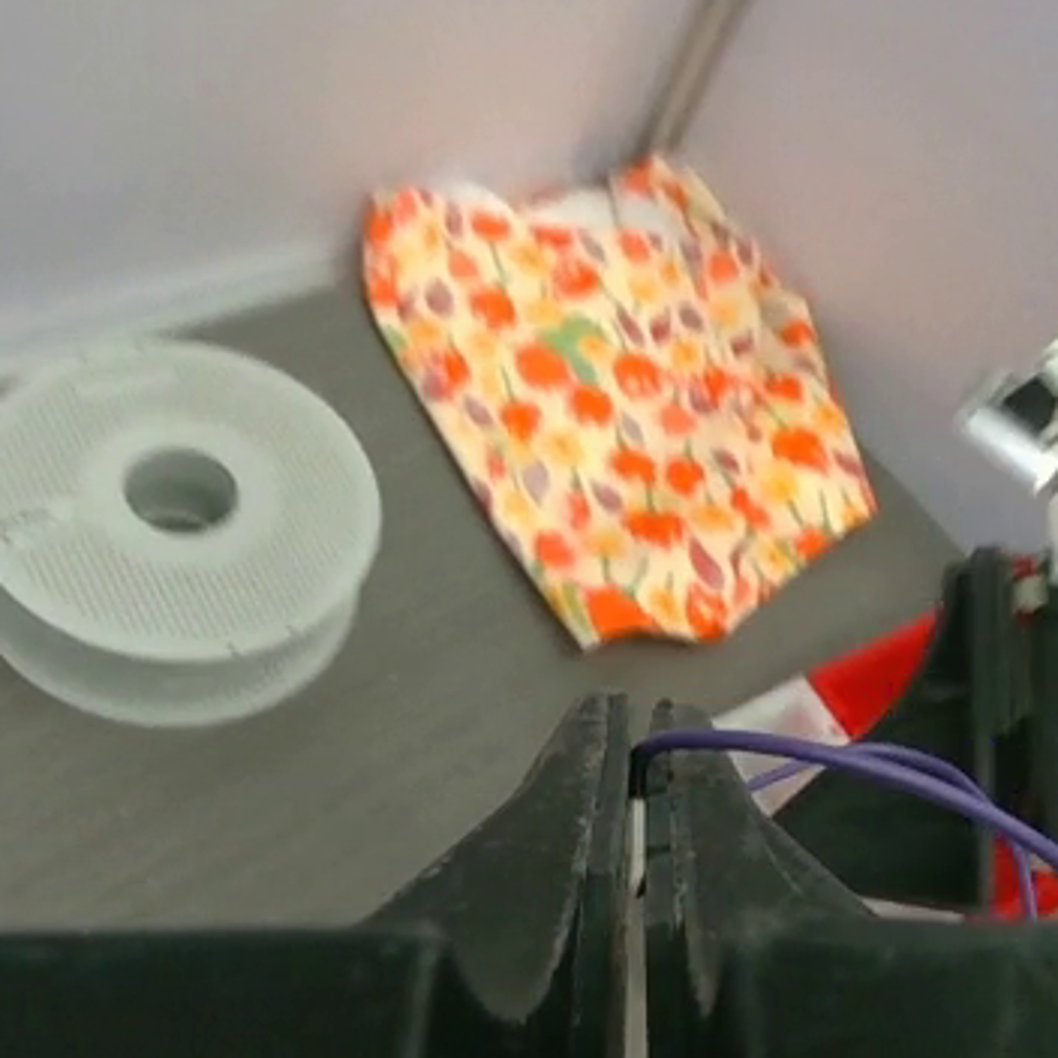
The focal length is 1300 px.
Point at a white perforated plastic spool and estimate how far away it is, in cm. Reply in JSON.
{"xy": [169, 485], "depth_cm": 67.0}
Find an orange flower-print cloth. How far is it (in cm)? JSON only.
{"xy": [602, 341], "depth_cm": 90.3}
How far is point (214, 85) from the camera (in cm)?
71.9
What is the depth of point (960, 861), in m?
0.37
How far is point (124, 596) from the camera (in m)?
0.61
